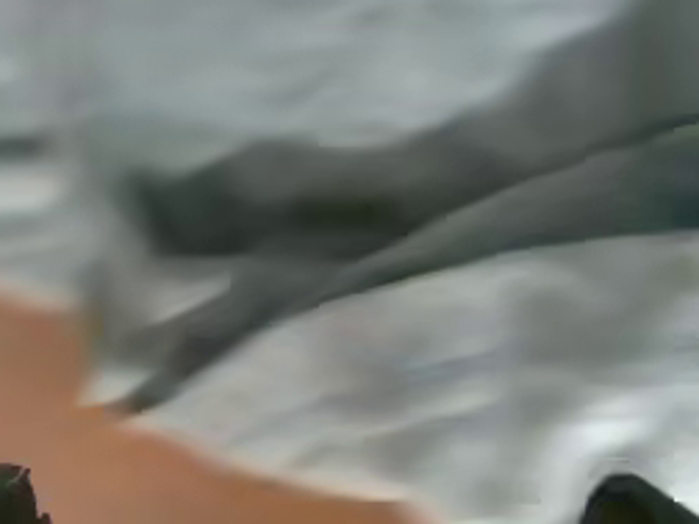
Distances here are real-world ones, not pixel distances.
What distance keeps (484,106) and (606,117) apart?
0.023 m

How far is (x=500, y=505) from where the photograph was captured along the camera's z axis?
20.9cm

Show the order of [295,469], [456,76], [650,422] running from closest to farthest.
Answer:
[456,76]
[650,422]
[295,469]

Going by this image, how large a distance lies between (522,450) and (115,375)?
9.7cm

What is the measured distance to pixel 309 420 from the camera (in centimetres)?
20.8

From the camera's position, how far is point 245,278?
197mm

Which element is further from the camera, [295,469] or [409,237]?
[295,469]

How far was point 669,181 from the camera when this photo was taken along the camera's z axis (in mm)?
174

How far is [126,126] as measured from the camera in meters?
0.188

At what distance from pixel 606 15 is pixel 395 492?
0.378ft

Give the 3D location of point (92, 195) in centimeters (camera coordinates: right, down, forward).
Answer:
(-5.6, -1.5, 19.6)

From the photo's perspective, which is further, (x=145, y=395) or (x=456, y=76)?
(x=145, y=395)

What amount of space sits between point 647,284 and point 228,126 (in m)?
0.090

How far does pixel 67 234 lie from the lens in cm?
20.1

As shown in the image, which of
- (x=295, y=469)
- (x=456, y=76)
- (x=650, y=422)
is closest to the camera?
(x=456, y=76)

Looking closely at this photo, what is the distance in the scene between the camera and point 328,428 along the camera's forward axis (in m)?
0.209

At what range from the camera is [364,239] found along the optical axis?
0.189 metres

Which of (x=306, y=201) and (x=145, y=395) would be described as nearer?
(x=306, y=201)

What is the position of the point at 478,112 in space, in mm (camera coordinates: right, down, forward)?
(25, -29, 175)

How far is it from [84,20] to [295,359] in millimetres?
85

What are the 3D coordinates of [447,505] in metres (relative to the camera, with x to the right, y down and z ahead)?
(0.023, 0.057, 0.211)

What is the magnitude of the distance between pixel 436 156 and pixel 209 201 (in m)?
0.049

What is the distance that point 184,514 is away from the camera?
0.741 feet
